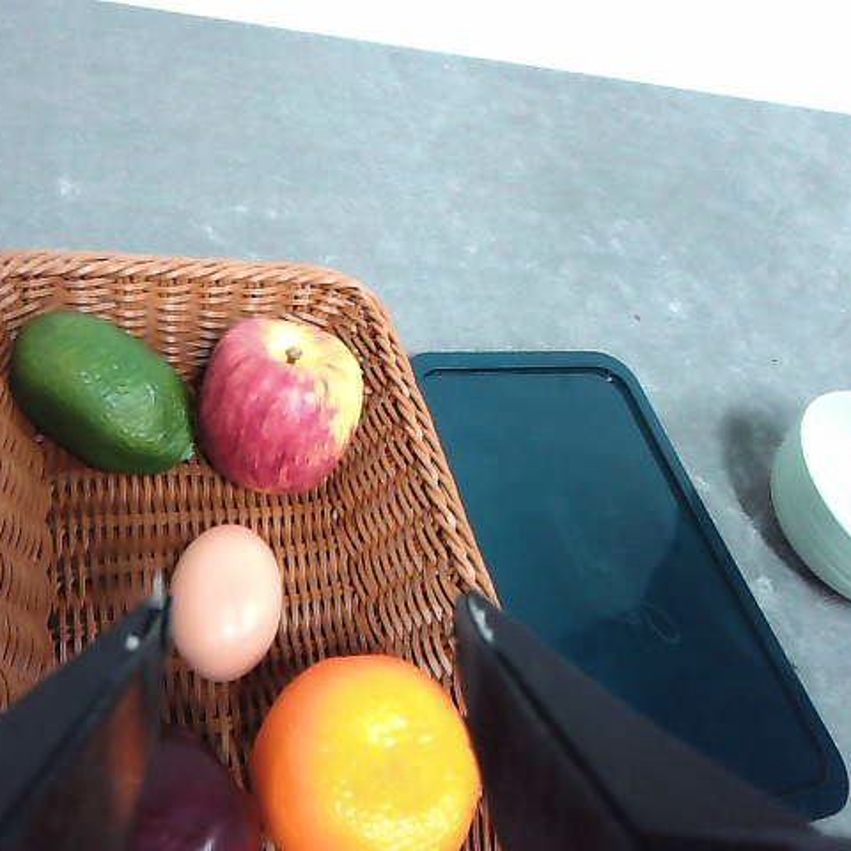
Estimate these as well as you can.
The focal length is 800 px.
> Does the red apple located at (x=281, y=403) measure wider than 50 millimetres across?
Yes
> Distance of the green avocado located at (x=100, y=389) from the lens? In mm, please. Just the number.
322
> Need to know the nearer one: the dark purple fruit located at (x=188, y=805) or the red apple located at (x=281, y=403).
dark purple fruit
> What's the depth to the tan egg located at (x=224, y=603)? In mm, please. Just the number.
298
